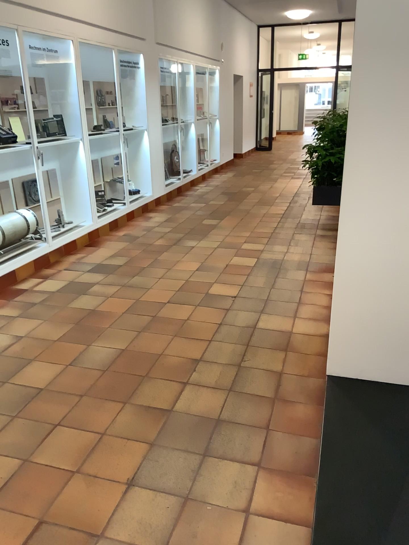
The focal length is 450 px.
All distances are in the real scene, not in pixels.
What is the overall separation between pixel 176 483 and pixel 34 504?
0.56 metres

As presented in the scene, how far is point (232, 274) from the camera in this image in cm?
405

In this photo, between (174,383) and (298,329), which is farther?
(298,329)

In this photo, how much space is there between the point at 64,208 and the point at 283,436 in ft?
12.3

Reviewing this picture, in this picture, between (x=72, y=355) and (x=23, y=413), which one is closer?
(x=23, y=413)

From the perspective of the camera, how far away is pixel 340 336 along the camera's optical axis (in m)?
2.50

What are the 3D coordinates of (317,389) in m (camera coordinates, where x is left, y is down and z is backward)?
(-0.62, 0.67, -2.46)

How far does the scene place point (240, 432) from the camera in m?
2.15

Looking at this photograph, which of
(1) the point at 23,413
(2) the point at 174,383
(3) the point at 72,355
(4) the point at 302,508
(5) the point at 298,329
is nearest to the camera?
(4) the point at 302,508

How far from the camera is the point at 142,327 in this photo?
10.3ft

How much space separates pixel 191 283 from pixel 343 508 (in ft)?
7.81

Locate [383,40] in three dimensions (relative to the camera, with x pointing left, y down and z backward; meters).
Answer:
(-0.78, -0.99, -1.98)

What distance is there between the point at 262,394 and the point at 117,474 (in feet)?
2.86

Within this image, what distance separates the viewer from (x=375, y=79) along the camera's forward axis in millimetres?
2023

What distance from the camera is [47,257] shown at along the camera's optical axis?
4523 millimetres

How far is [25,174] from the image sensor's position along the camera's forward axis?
179 inches

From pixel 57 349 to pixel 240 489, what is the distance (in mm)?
1574

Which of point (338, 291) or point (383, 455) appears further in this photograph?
point (338, 291)

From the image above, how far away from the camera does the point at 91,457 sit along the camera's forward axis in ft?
6.56

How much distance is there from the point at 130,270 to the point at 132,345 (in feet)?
4.59

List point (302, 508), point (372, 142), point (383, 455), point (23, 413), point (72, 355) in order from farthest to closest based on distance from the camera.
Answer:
point (72, 355) → point (23, 413) → point (372, 142) → point (383, 455) → point (302, 508)

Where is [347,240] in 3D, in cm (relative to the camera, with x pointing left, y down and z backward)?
(-73, -13, -229)

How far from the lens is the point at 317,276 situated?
3.96 metres
